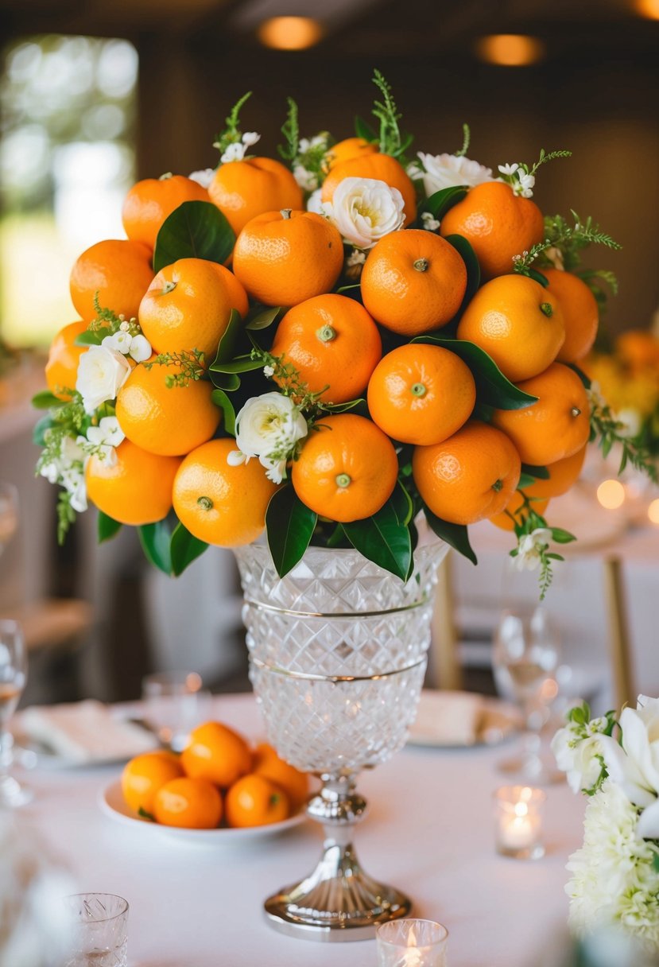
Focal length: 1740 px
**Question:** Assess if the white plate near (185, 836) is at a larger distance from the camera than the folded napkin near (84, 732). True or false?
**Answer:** false

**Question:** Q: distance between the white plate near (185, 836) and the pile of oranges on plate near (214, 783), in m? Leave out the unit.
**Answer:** 0.06

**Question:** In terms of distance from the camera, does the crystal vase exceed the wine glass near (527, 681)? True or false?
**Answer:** false

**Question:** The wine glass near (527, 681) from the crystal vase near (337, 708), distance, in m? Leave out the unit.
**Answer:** 0.45

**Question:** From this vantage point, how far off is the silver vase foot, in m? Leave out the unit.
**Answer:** 1.35

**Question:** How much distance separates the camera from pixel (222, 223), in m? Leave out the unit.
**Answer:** 1.30

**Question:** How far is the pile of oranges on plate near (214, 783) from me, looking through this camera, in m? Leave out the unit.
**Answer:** 1.46

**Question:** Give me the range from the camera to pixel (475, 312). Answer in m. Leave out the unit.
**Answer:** 1.25

